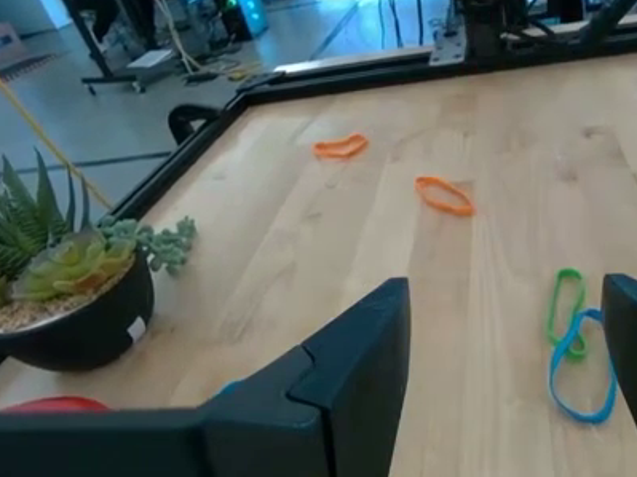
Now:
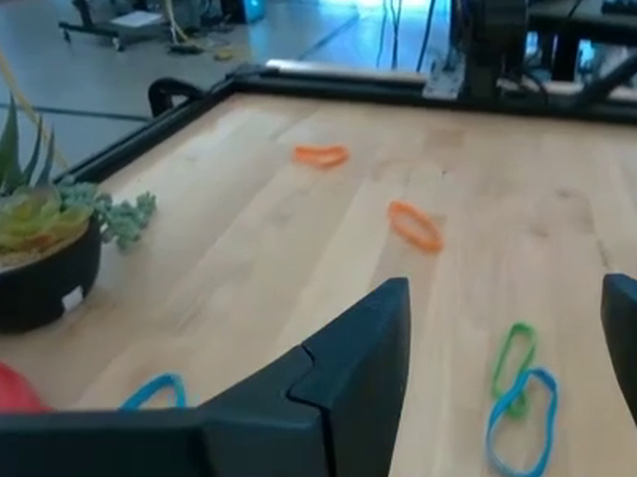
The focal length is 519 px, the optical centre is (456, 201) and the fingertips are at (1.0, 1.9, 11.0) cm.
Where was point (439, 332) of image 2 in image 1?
[486, 293]
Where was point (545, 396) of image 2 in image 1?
[603, 335]
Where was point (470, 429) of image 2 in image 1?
[533, 379]
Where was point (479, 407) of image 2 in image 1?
[539, 357]
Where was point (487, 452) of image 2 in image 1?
[553, 397]
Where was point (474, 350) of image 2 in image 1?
[523, 303]
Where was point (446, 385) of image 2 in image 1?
[501, 342]
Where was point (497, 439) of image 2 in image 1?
[560, 384]
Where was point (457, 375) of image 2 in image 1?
[510, 331]
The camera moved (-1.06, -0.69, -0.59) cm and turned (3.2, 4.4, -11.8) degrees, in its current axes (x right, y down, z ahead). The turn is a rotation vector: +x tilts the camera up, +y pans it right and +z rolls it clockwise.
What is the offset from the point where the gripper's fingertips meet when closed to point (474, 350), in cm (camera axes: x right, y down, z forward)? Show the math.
In image 1: (523, 303)
Lens distortion: small
Corrected for the turn = (523, 303) rotated by (-3.2, -4.4, 11.8) degrees = (458, 340)
Parallax in x = 458 − 474 = -16 px
Pixels from centre = 458 − 456 = 2 px
Depth = (focal length × move right − pixels from centre × move ahead) / parallax = (519 × (-1.06) − 2 × (-0.59)) / (-16) = (-550.14 − (-1.18)) / (-16) = -548.96 / (-16) = 34.3 cm
Right of the camera = (x − centre x) × depth / focal length = (474 − 456) × 34.3 / 519 = 1.2 cm
Down from the camera = (y − centre y) × depth / focal length = (350 − 201) × 34.3 / 519 = 9.8 cm
From the fingertips = (right, down, depth) − fingertips = (1.2, 9.8, 34.3) − (1.0, 1.9, 11.0) = (0.2, 7.9, 23.3) cm
Would closing now pinch that exact spot? no
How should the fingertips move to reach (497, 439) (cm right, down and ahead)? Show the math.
In image 1: (560, 384)
Lens distortion: small
Corrected for the turn = (560, 384) rotated by (-3.2, -4.4, 11.8) degrees = (478, 429)
Parallax in x = 478 − 497 = -19 px
Pixels from centre = 478 − 456 = 22 px
Depth = (focal length × move right − pixels from centre × move ahead) / parallax = (519 × (-1.06) − 22 × (-0.59)) / (-19) = (-550.14 − (-12.98)) / (-19) = -537.16 / (-19) = 28.3 cm
Right of the camera = (x − centre x) × depth / focal length = (497 − 456) × 28.3 / 519 = 2.2 cm
Down from the camera = (y − centre y) × depth / focal length = (439 − 201) × 28.3 / 519 = 13.0 cm
From the fingertips = (right, down, depth) − fingertips = (2.2, 13.0, 28.3) − (1.0, 1.9, 11.0) = (1.2, 11.1, 17.3) cm
Would closing now pinch that exact spot? no
